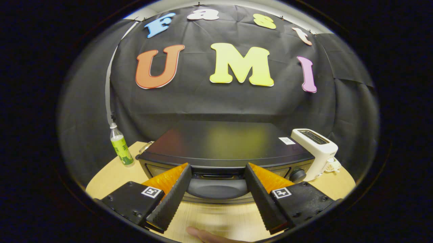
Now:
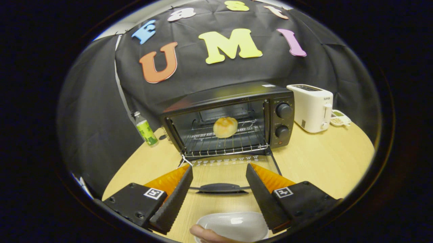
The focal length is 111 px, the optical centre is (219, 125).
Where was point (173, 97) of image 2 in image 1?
[160, 112]
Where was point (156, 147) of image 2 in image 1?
[132, 167]
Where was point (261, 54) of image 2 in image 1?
[272, 83]
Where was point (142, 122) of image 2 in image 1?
[119, 138]
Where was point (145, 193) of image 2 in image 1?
on the gripper
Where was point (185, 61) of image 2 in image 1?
[186, 71]
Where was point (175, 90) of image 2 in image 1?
[164, 105]
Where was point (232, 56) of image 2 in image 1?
[241, 80]
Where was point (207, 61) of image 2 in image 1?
[211, 78]
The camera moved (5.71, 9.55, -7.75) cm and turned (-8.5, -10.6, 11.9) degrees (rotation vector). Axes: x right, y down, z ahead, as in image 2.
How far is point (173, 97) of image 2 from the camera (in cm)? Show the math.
Match in image 1: (160, 112)
Lens distortion: too large to triangulate
Estimated depth ≈ 61.1 cm
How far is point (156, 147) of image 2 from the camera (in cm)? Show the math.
Match in image 1: (132, 167)
Lens distortion: too large to triangulate
Estimated depth ≈ 46.4 cm
